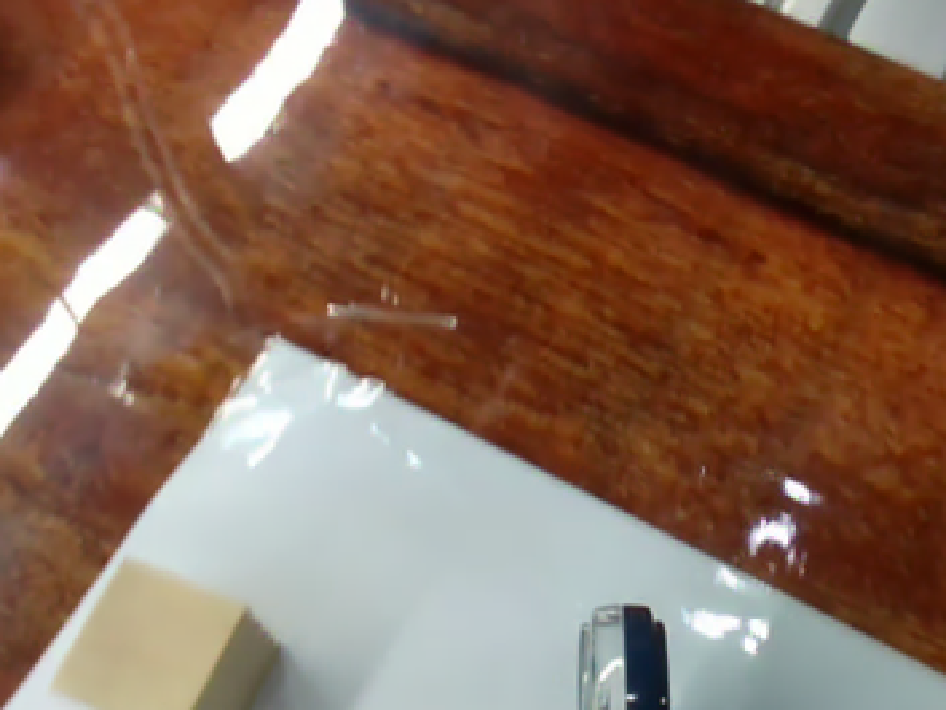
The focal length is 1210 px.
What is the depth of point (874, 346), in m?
0.320
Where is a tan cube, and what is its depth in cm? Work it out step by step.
Location: (170, 657)
Opposite edges: (90, 619), (252, 697)
Span in the image = √((252 - 90)² + (697 - 619)²) = 180 px
Physical span ≈ 3.8 cm
Distance = focal length · physical span / span in the image = 1210 · 3.8 / 180 = 25.5 cm
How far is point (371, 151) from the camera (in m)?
0.340
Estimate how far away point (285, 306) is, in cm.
32.1
